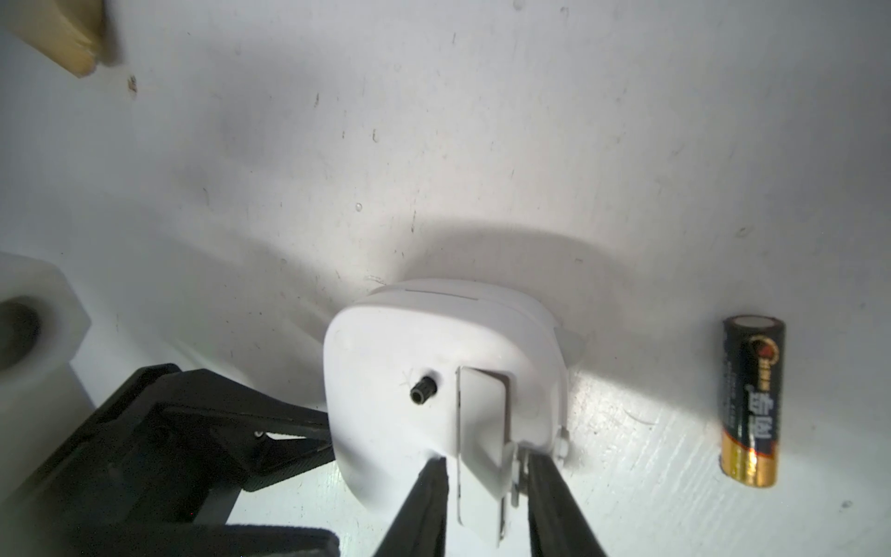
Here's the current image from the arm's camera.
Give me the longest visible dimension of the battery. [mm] approximately 50 millimeters
